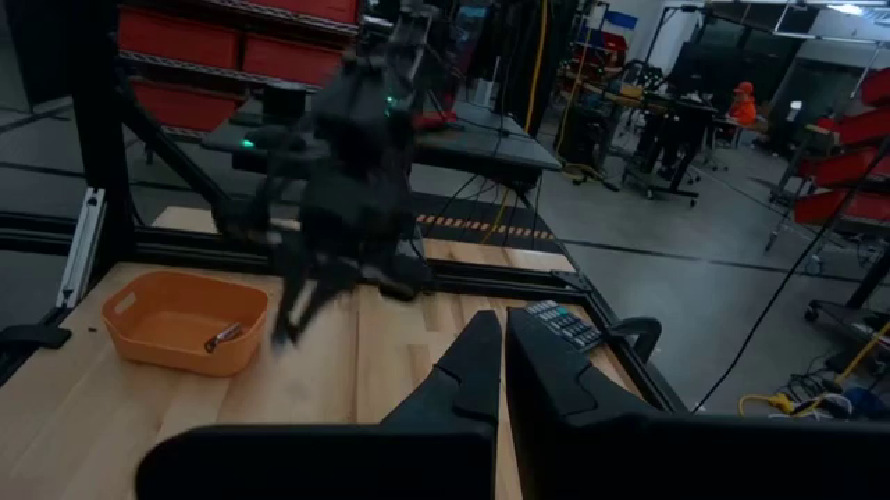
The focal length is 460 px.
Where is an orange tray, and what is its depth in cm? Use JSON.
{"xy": [171, 310], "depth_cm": 54.4}
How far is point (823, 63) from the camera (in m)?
4.21
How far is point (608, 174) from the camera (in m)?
4.59
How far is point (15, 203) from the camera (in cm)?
205.3
